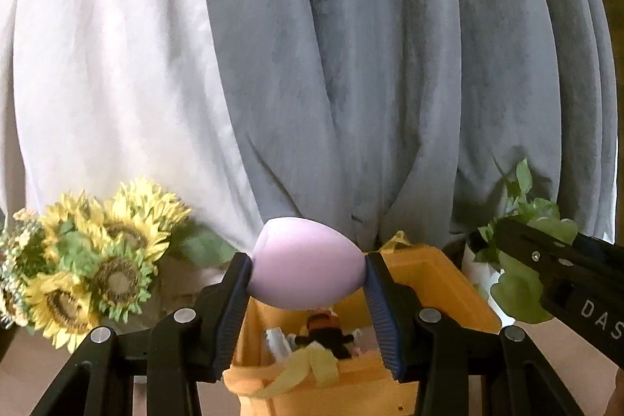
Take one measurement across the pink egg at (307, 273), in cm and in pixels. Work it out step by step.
Real size ≈ 3.4 cm
Endpoints: (304, 310), (312, 221)
Apparent size = √((312 − 304)² + (310 − 221)²) = 89 px
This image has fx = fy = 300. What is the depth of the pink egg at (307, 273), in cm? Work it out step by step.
Distance from the camera = focal length × real size ÷ apparent size = 300 × 3.4 ÷ 89 = 11.5 cm
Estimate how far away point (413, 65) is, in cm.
37.3
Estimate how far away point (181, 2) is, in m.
0.34
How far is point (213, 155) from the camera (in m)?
0.40
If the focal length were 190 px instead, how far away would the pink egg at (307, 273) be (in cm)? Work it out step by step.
Distance from the camera = focal length × real size ÷ apparent size = 190 × 3.4 ÷ 89 = 7.3 cm
